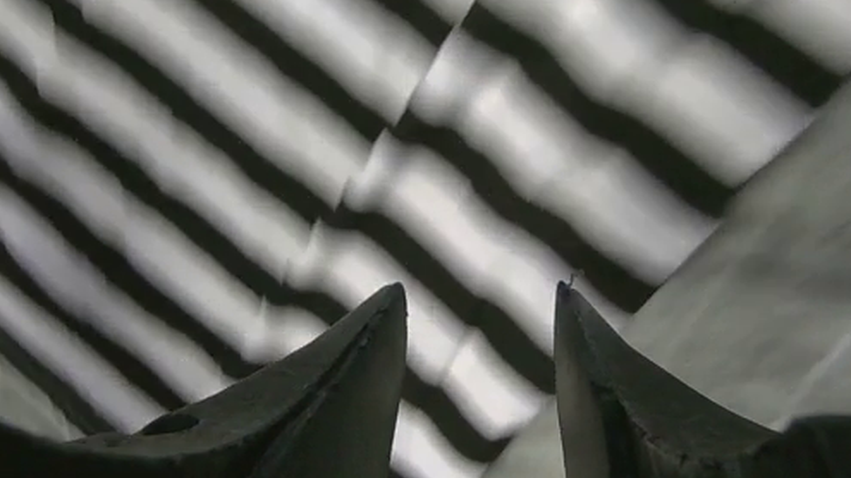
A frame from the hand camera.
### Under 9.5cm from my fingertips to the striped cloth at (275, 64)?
no

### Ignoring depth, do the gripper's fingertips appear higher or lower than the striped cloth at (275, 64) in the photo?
lower

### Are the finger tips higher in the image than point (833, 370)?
yes

